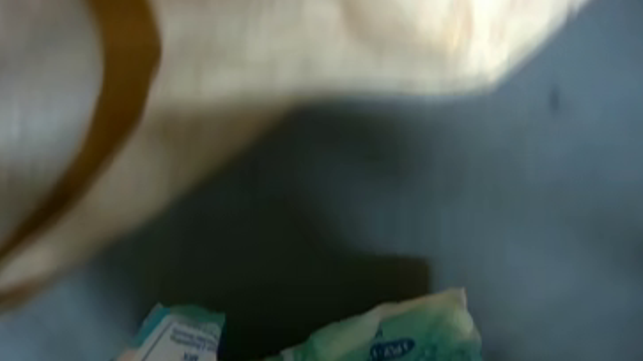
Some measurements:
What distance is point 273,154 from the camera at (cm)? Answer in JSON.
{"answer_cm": 8.8}
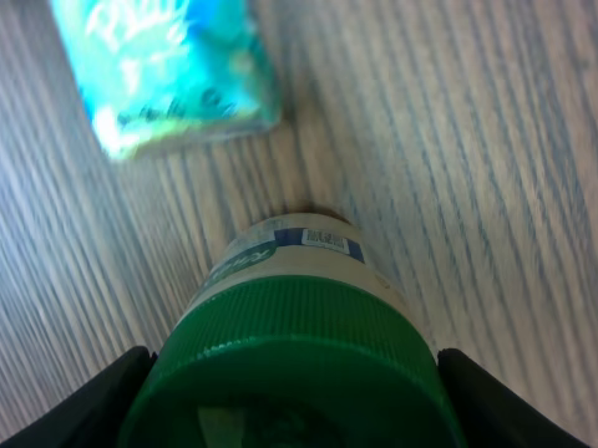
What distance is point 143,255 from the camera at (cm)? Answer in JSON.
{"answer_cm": 14.8}
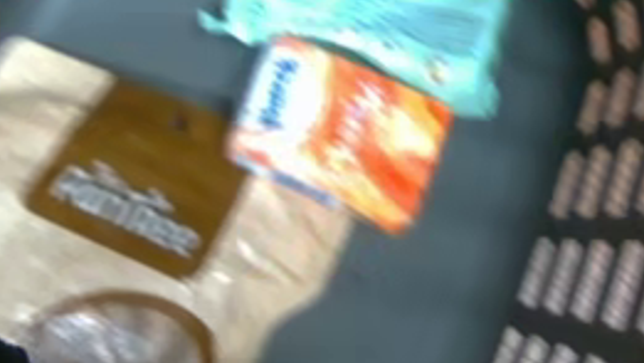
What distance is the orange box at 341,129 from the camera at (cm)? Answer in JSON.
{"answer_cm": 30.6}
